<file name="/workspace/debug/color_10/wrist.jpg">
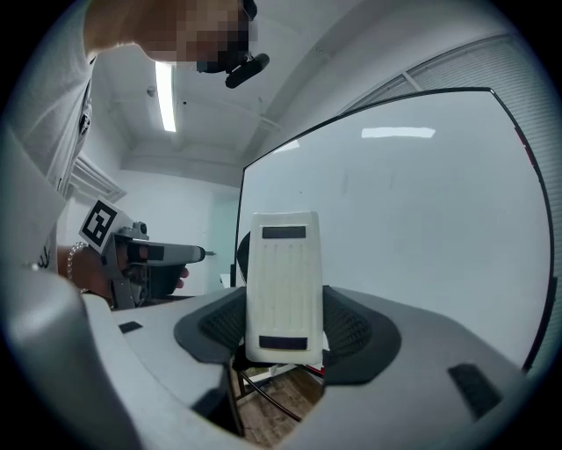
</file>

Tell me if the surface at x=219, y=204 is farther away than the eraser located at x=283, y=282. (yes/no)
Yes.

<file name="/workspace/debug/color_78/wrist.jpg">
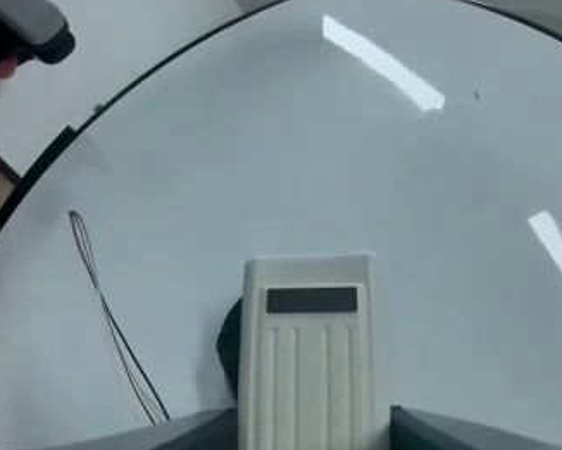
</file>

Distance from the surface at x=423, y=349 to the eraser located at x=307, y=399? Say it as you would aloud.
Six centimetres.

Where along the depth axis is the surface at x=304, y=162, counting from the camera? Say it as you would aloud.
Seventeen centimetres.

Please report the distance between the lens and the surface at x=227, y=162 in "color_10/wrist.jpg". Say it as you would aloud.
Two hundred sixty-six centimetres.

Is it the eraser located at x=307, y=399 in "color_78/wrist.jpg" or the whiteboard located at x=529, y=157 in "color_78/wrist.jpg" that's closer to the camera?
The eraser.

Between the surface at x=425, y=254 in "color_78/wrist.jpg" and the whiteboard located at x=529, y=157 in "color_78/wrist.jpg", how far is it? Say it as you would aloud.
Eleven centimetres.

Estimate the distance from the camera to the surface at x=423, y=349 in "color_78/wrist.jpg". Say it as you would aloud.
Nine centimetres.

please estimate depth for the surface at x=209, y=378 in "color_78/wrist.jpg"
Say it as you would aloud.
Eleven centimetres.

